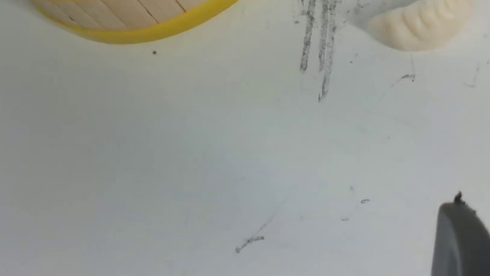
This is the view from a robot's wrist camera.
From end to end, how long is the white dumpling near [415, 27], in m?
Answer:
0.049 m
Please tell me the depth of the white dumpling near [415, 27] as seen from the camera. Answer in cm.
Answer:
28.2 cm
